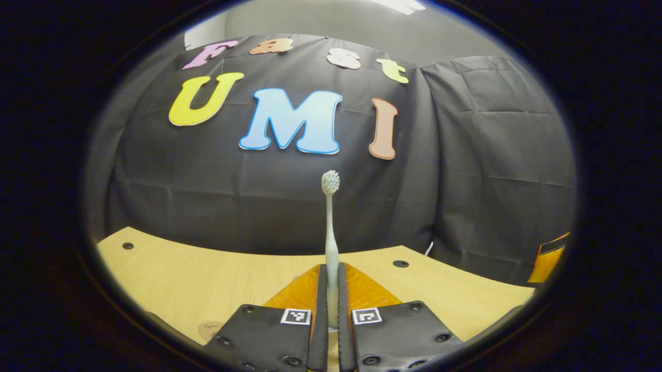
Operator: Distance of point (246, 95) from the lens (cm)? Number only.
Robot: 55.4
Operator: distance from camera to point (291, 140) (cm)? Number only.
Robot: 63.5
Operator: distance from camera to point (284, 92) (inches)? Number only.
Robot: 23.9
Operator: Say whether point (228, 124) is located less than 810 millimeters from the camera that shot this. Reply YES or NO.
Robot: YES.
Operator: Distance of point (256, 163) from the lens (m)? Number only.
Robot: 0.592
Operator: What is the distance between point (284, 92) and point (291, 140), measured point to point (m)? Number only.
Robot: 0.280
